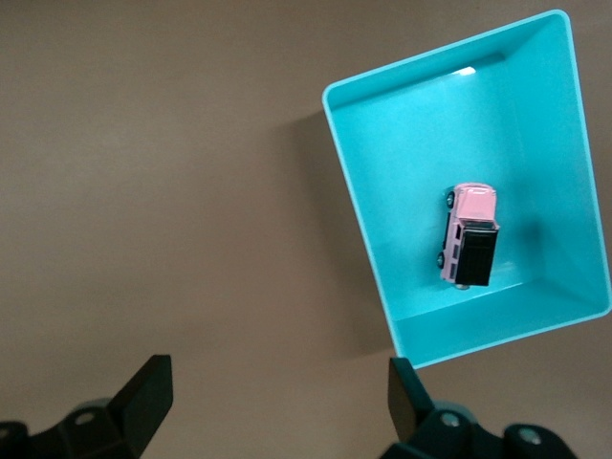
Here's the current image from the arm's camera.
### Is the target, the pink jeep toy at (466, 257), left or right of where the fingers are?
Right.

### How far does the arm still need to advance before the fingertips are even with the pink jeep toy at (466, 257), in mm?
Approx. 277mm.

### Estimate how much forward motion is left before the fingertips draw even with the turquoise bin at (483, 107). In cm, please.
Approx. 31.2cm.

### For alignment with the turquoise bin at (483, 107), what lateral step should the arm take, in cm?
23.1cm to the right.

